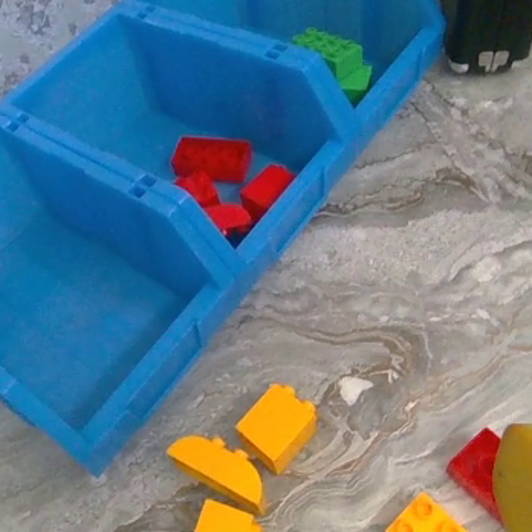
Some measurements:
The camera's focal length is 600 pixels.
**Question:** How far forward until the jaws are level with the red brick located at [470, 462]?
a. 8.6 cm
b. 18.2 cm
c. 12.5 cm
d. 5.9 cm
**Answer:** b.

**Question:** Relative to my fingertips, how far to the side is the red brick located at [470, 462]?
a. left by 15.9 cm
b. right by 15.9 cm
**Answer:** b.

